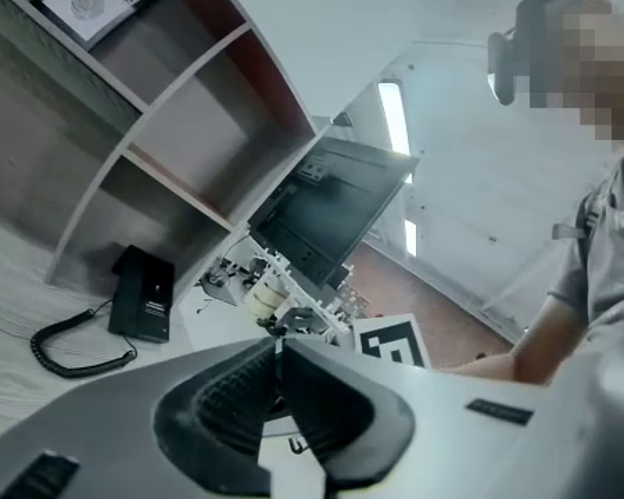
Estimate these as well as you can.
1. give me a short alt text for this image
a gripper's view of a cluttered desk with someone standing nearby.
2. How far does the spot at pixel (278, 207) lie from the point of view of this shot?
1.076 m
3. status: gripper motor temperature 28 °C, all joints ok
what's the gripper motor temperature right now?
28 °C
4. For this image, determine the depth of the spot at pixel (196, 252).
0.433 m
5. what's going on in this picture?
it's a tilted wide-angle view past a dark two-fingered gripper, showing a desk with shelves, a phone, a screen and a person with a blurred face off to the right.
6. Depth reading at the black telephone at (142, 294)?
0.326 m
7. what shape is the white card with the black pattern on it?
roughly square
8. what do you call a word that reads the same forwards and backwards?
it's called a palindrome, like 'level'.
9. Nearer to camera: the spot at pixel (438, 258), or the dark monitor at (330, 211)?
the dark monitor at (330, 211)
